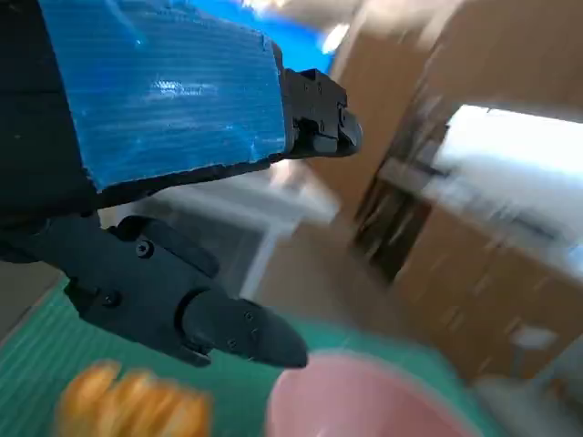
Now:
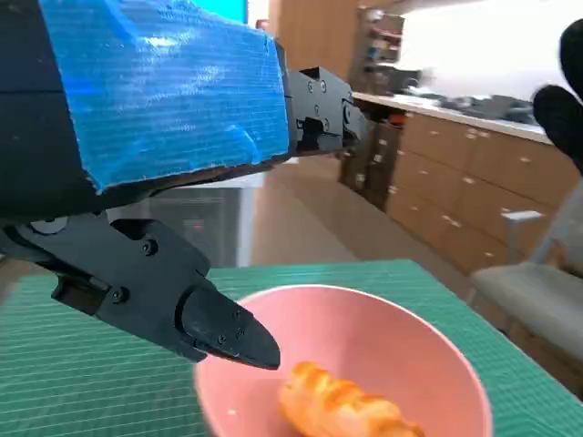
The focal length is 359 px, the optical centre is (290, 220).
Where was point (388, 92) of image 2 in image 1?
[417, 183]
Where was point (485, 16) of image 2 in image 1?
[526, 145]
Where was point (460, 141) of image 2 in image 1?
[477, 252]
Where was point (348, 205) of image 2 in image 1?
[352, 278]
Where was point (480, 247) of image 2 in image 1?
[475, 361]
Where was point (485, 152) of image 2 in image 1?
[500, 268]
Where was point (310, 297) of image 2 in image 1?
[362, 382]
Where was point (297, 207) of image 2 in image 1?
[303, 265]
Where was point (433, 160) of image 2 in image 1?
[446, 261]
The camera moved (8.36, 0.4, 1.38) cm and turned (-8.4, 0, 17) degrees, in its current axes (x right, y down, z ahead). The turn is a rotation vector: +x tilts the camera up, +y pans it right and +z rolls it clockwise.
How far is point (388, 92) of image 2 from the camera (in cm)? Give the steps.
Match in image 1: (417, 183)
Lens distortion: small
With the camera's turn undone = (417, 183) rotated by (8.4, 0, -17) degrees = (396, 92)
Disparity in x = 396 - 388 = 8 px, too small to triangulate
Depth by eye ≈ 308.4 cm
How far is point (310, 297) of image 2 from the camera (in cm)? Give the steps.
Match in image 1: (362, 382)
Lens distortion: small
With the camera's turn undone = (362, 382) rotated by (8.4, 0, -17) degrees = (393, 297)
Disparity in x = 393 - 310 = 83 px
Pixels from centre = 393 - 290 = 103 px
Depth = (focal length * move right - pixels from centre * move ahead) / disparity = (359 * 8.36 - 103 * 1.38) / 83 = (3001.24 - 142.14) / 83 = 2859.1 / 83 = 34.4 cm
